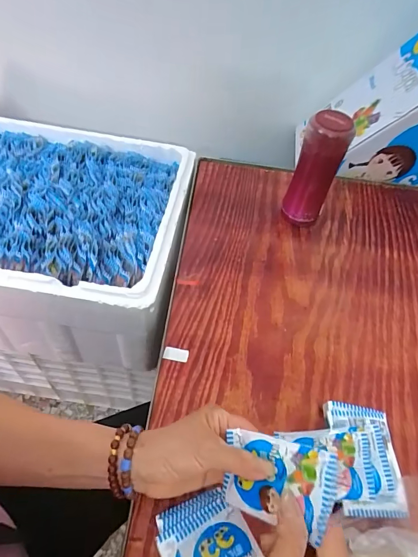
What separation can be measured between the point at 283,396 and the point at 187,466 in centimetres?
18.3

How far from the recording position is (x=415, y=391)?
0.467 metres

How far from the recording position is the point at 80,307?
50.2cm

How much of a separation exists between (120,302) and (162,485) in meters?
0.243

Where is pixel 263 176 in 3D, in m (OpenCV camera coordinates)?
(0.111, -0.207, 0.715)

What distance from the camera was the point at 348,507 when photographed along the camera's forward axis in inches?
14.21

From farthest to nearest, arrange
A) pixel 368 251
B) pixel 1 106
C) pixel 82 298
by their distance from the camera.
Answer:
1. pixel 1 106
2. pixel 368 251
3. pixel 82 298

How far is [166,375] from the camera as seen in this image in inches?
17.77

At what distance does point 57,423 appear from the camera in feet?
1.072

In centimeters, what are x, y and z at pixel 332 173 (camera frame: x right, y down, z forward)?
(19.4, -16.4, 55.3)

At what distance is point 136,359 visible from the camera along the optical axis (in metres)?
0.613

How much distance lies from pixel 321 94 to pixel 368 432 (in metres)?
0.711

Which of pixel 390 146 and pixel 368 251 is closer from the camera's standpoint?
pixel 368 251

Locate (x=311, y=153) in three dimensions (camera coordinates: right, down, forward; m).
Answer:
(0.155, -0.190, 0.537)

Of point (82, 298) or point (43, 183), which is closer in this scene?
point (82, 298)

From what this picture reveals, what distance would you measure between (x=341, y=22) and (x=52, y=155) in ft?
1.898

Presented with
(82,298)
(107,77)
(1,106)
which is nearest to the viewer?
(82,298)

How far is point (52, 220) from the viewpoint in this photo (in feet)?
2.011

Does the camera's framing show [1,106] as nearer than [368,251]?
No

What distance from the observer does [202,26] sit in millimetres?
478

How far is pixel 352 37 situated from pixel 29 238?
66.0 cm

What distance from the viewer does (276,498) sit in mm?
286

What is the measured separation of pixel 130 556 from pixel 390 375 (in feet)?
1.232
